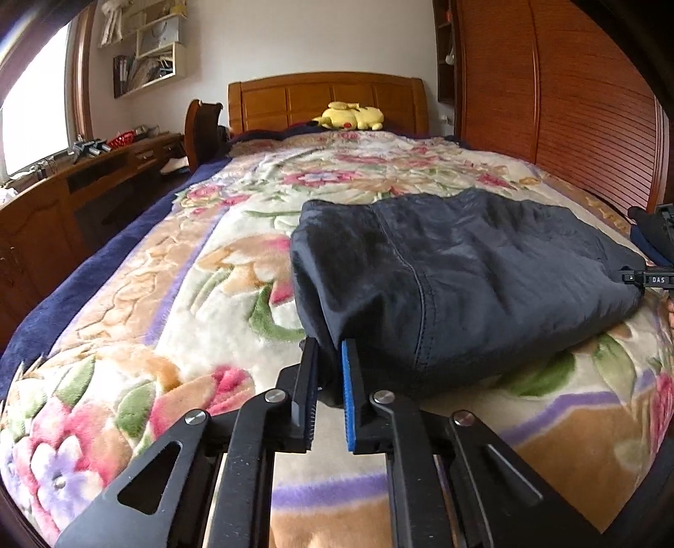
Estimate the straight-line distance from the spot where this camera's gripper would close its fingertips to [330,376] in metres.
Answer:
0.02

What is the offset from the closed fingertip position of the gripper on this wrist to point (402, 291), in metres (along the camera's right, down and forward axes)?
(0.040, -0.030, 0.012)

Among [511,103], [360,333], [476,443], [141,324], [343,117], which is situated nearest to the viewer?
[476,443]

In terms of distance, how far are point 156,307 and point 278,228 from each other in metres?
0.21

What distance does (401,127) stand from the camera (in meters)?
1.63

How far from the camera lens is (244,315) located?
0.23 metres

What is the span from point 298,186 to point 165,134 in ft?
5.48

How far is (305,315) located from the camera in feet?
0.46

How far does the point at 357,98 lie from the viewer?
4.938ft

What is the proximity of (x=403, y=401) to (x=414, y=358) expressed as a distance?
57mm

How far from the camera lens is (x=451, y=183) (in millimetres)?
594

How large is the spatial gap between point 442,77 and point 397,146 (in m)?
1.07

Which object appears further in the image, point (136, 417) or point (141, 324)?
point (141, 324)

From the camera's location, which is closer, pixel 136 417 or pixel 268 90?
pixel 136 417

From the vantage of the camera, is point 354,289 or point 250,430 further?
point 354,289

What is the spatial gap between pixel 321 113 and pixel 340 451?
1888mm

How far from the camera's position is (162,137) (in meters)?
1.26

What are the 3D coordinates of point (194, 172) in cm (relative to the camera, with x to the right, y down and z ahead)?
(-62.2, -50.4, 99.7)

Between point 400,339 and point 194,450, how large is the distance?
107 millimetres

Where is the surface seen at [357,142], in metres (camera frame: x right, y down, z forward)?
(0.150, -0.775, 1.288)

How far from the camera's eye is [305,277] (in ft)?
0.51

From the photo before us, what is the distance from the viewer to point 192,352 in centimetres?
18.9

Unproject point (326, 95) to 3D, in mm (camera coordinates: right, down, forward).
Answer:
(-28, -1299, 1477)

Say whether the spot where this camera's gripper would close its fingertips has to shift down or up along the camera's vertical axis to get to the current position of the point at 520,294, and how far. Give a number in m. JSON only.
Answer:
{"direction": "up", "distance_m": 0.027}

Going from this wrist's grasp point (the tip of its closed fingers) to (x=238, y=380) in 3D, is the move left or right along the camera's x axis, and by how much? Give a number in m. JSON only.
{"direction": "left", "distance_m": 0.064}

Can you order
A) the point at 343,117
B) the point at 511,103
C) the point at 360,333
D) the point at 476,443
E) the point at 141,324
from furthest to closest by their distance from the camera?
the point at 343,117 > the point at 511,103 > the point at 141,324 > the point at 360,333 > the point at 476,443

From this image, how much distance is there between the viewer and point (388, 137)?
134.8 cm
